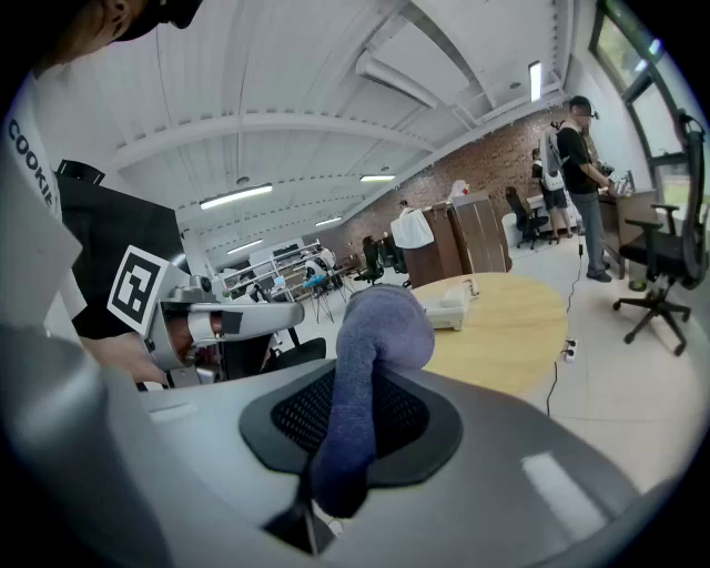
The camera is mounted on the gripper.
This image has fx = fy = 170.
> What depth does the camera see the cloth at column 375, row 334 at, in m? Round it. Leave out the unit.
0.1
> Range to the spot at pixel column 359, row 214, in m? Round it. Leave out the unit.
5.3
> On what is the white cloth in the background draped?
On a brown cabinet.
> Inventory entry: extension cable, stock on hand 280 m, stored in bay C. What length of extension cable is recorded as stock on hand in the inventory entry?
280 m
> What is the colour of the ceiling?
The ceiling is white.
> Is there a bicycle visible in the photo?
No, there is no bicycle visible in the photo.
